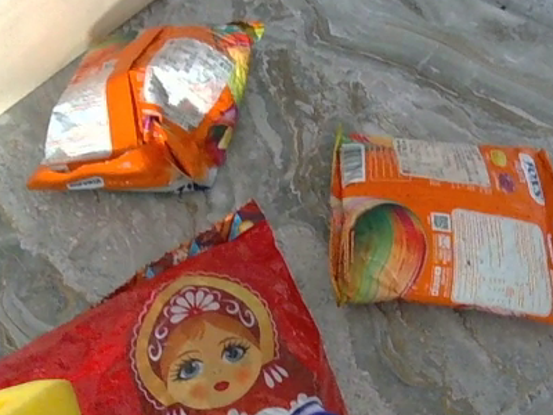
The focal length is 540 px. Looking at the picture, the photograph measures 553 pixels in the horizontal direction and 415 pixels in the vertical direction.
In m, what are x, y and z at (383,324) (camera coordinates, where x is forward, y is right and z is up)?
(0.314, 0.063, -0.069)

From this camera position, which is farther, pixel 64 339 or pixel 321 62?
pixel 321 62

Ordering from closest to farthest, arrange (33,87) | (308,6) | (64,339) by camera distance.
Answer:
(64,339) < (33,87) < (308,6)

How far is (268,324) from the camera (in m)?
0.269

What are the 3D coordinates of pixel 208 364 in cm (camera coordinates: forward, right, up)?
(25.0, -3.0, -7.1)

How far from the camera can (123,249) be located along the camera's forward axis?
0.339m

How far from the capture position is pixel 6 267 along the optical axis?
333 millimetres

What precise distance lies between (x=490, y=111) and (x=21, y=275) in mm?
339

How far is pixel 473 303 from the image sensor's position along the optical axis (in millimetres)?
297

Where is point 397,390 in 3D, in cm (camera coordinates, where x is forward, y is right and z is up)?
(29.4, 6.7, -10.1)

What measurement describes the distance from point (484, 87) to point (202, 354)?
304 millimetres

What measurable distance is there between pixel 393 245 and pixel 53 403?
9.10 inches

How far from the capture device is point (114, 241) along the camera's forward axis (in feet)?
1.122

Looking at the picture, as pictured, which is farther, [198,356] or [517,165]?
[517,165]

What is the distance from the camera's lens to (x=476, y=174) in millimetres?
333

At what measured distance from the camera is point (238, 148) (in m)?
0.379

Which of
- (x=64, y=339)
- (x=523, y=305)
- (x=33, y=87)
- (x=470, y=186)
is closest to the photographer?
(x=64, y=339)

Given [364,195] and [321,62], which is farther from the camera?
[321,62]

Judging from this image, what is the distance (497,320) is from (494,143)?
0.454 feet

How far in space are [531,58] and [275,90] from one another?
8.64 inches

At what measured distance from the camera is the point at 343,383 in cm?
29.7

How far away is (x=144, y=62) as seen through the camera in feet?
1.101

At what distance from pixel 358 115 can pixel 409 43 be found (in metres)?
0.094
